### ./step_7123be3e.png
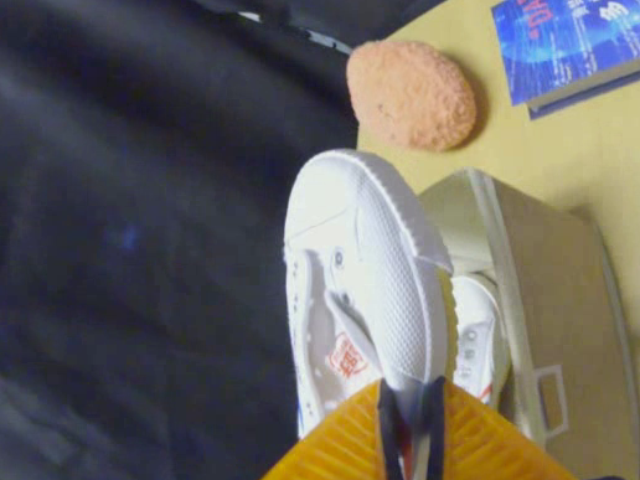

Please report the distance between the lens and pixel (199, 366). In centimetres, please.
58.8 centimetres

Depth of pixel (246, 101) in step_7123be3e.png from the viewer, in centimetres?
67.4 centimetres

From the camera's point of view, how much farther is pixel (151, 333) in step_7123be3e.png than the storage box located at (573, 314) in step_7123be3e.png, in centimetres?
37.3 centimetres

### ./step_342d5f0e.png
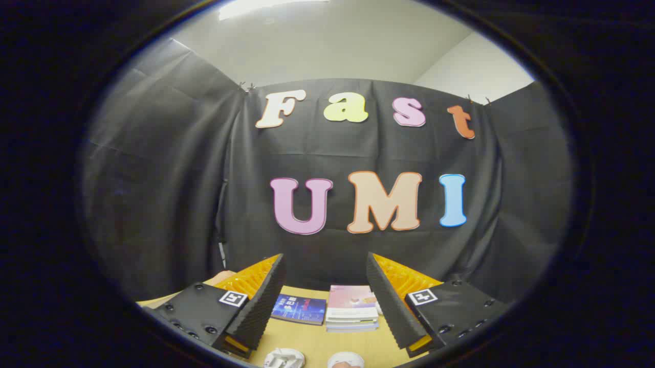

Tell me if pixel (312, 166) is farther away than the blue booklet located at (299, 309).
yes

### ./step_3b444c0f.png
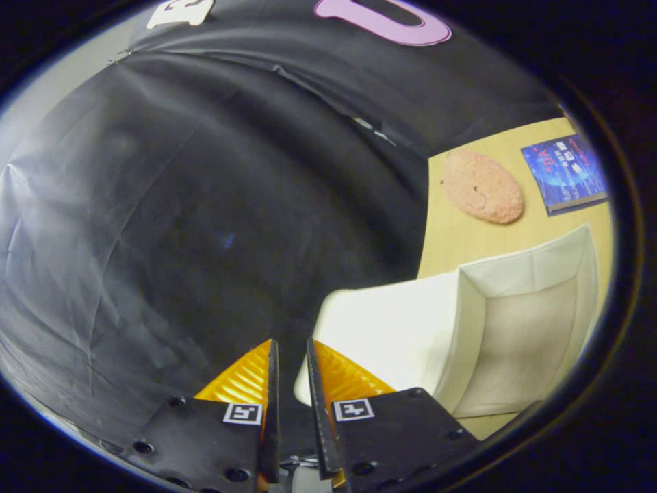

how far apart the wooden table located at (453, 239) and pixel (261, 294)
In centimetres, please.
43.3 centimetres

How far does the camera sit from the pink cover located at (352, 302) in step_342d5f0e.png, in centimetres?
44.7 centimetres

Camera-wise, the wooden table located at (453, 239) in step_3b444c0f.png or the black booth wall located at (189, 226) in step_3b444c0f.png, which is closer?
the black booth wall

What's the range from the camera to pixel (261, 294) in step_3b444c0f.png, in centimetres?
43.8 centimetres

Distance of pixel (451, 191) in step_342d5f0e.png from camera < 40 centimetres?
no

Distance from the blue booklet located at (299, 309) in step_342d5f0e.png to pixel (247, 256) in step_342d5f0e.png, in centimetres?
51.2 centimetres

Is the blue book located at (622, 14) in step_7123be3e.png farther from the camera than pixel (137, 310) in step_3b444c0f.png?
no

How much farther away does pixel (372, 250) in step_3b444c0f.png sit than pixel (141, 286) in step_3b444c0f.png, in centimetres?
28.3 centimetres

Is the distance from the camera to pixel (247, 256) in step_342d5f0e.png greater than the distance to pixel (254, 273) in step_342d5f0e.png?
yes

